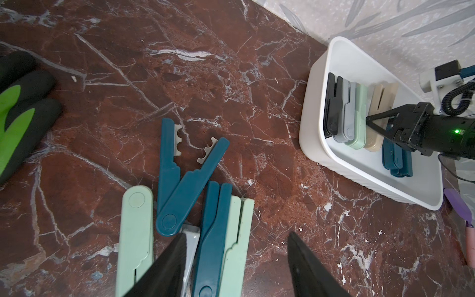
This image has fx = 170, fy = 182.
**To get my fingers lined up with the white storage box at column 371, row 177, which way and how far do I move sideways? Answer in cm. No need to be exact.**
From here, 23 cm right.

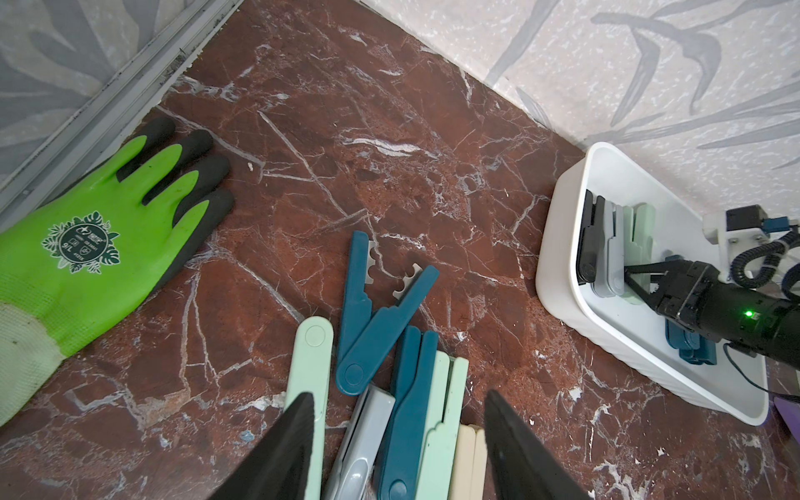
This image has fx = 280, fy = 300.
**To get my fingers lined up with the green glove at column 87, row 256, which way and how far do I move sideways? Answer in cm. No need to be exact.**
From here, 23 cm left.

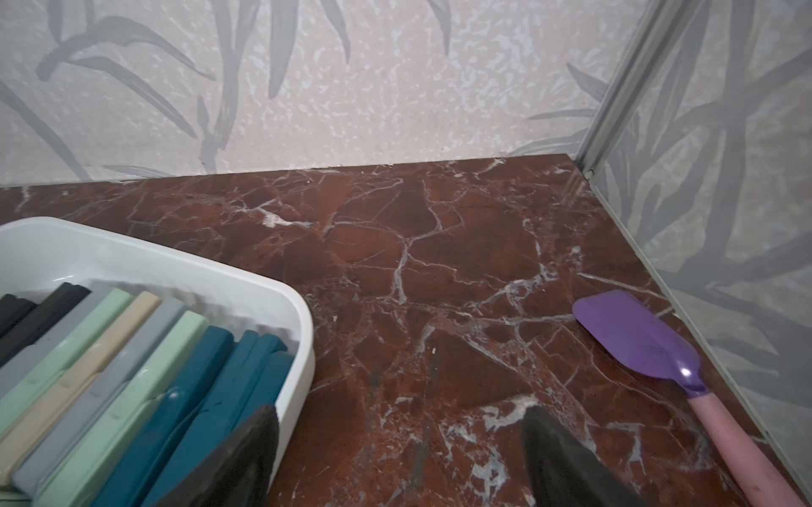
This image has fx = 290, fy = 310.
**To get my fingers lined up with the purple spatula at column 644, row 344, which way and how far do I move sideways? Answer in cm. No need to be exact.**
From here, 21 cm right.

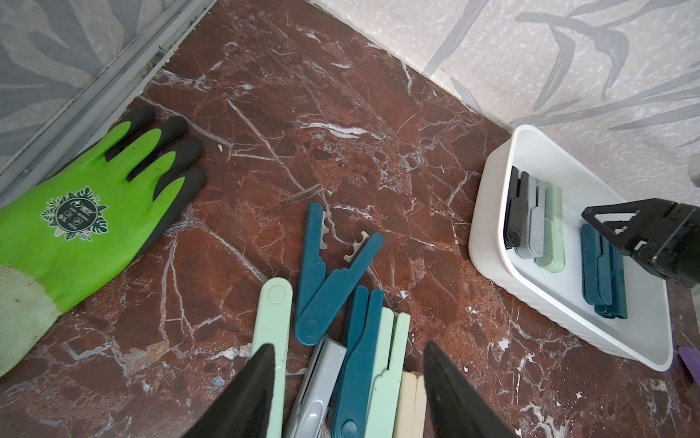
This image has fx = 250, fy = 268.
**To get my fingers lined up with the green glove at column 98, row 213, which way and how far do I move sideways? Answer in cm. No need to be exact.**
From here, 22 cm left.

